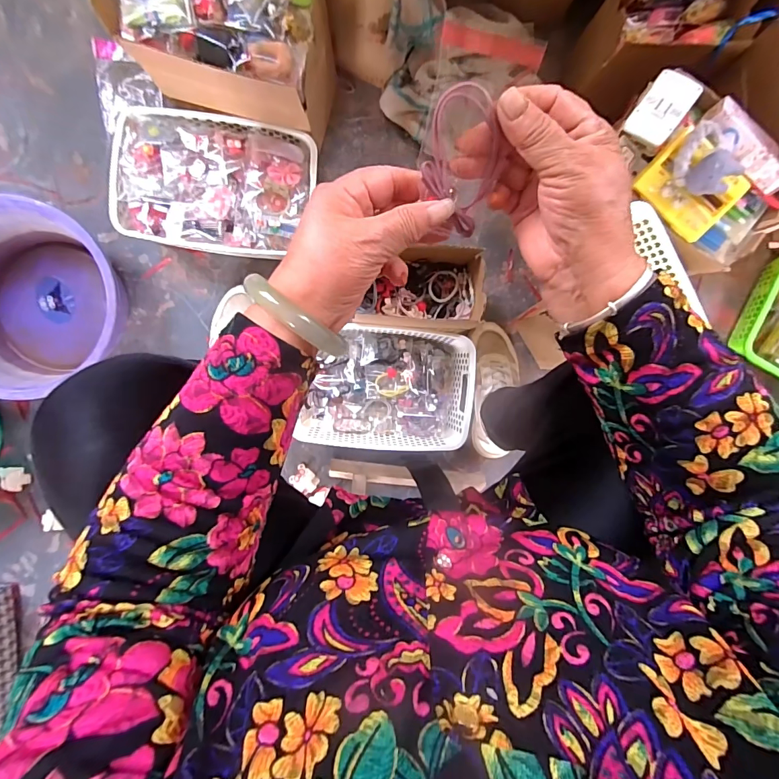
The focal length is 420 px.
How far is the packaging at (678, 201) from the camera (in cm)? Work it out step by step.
Endpoints: (658, 152), (722, 217)
True size: about 11.6 cm
Size in pixels = sqrt((722 - 658)^2 + (217 - 152)^2) = 91 px
Depth = focal length * true size / size in pixels = 420 * 11.6 / 91 = 53.5 cm
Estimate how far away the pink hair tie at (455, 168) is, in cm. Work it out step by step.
Endpoints: (489, 92), (454, 228)
True size: about 8.5 cm
Size in pixels = sqrt((489 - 454)^2 + (228 - 92)^2) = 140 px
Depth = focal length * true size / size in pixels = 420 * 8.5 / 140 = 25.5 cm
